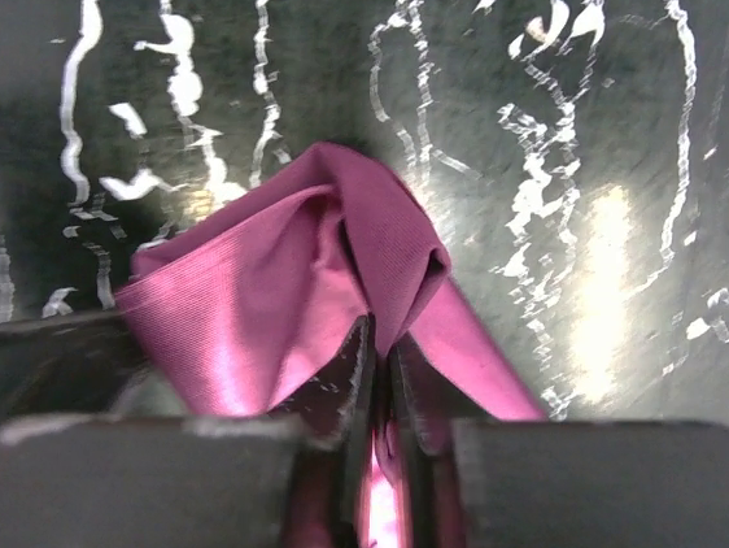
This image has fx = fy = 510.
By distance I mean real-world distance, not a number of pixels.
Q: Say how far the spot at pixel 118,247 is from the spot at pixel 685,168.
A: 19.3 centimeters
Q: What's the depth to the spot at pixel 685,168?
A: 16.9 centimeters
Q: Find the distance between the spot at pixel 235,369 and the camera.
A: 15.0 centimeters
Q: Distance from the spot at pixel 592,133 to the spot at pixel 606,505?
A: 16.0 centimeters
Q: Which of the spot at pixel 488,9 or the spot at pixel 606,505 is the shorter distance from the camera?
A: The spot at pixel 606,505
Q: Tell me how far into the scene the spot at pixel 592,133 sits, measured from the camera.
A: 16.5 centimeters
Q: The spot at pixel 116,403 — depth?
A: 14.8 centimeters
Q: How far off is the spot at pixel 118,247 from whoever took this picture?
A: 16.9 centimeters
